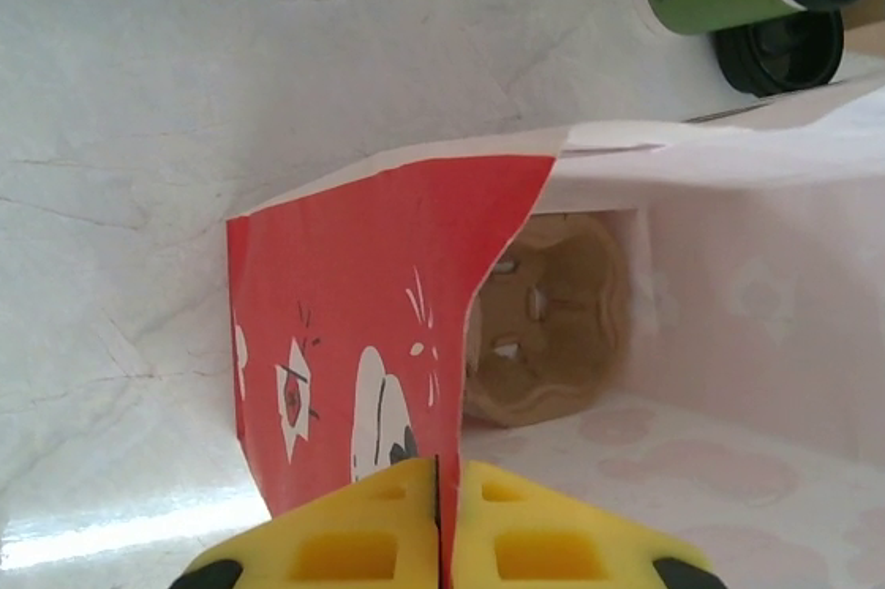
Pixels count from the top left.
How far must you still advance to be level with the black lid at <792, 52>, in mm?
378
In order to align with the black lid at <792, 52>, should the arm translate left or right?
right
